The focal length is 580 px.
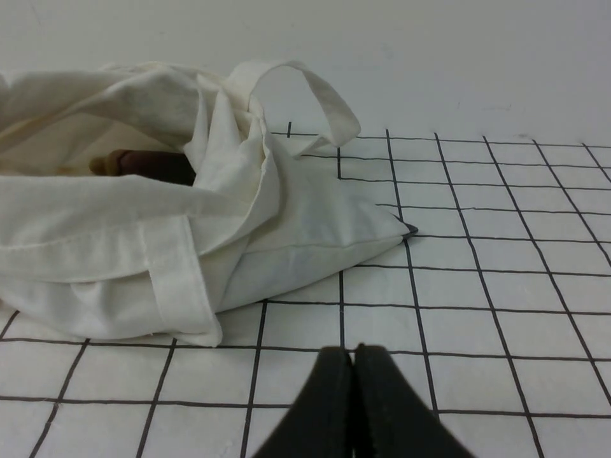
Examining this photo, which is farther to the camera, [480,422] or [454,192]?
[454,192]

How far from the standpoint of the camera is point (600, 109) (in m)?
0.549

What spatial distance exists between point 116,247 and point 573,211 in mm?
362

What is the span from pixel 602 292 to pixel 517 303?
0.066m

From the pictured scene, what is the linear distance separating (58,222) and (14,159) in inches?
4.20

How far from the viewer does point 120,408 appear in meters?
0.300

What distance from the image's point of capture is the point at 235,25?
49.9 centimetres

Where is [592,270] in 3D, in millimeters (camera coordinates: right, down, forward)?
(207, 30, 412)

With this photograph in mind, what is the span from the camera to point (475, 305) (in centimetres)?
37.5

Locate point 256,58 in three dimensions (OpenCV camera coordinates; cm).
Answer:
(-4.4, -15.3, 52.1)

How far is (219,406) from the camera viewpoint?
30.4 cm

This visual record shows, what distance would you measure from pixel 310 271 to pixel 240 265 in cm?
5.1

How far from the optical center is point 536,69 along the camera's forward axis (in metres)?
0.522

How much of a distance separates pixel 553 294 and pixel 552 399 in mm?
320

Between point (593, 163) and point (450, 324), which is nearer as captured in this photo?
point (450, 324)

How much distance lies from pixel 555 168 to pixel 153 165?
35.7 centimetres

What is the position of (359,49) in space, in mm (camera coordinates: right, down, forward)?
(48, -159, 512)

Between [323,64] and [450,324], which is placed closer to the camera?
[450,324]

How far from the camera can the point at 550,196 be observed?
490mm

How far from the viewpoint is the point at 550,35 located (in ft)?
1.644

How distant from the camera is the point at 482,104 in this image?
1.799 feet
